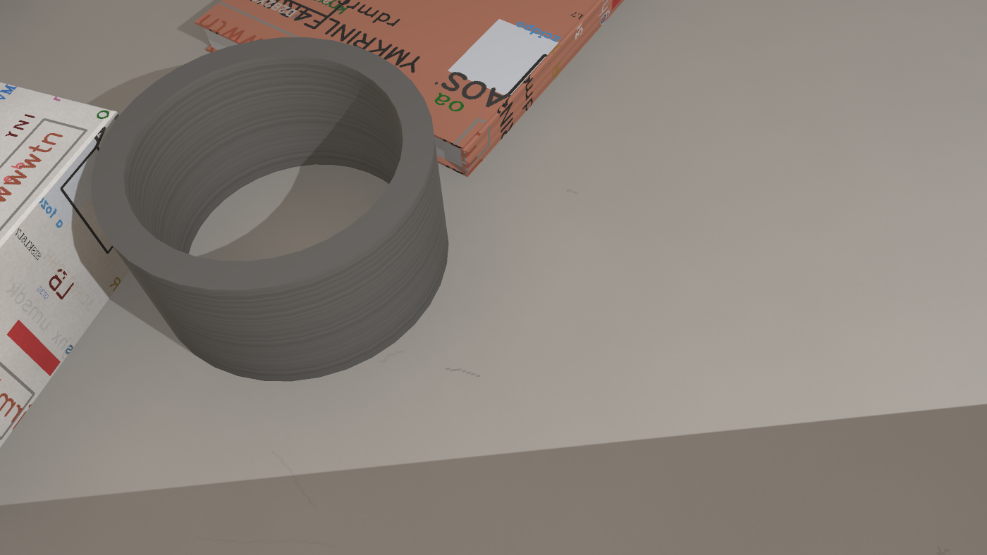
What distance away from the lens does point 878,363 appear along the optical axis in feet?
0.765

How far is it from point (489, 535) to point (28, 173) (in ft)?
0.519

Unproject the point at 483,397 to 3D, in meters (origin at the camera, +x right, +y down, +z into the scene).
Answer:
(-0.003, 0.034, 0.232)

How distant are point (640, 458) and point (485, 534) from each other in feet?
0.152

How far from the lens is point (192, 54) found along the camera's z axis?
32.0 cm

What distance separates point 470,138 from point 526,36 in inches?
2.13

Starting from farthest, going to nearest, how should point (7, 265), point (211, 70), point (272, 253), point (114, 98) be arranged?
1. point (114, 98)
2. point (272, 253)
3. point (211, 70)
4. point (7, 265)

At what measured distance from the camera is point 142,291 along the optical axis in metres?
0.256

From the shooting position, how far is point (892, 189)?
0.883 ft

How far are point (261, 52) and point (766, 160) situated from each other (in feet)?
0.554

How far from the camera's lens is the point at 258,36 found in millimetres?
303

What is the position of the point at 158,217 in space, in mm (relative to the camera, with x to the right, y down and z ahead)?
(-100, -18, 242)

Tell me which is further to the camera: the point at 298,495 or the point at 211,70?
the point at 211,70

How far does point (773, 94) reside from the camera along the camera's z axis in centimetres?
29.6

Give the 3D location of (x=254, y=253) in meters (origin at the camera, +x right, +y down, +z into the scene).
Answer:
(-0.077, -0.008, 0.263)

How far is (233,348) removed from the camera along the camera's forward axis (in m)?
0.223

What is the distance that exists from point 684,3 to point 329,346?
0.205 meters

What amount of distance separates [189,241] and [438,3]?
0.425ft

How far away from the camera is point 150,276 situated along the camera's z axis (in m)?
0.203

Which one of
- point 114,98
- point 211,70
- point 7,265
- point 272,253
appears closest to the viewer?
point 7,265

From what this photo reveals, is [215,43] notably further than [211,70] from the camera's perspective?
Yes

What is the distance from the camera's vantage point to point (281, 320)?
0.210 metres

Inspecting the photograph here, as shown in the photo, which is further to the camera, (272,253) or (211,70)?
(272,253)
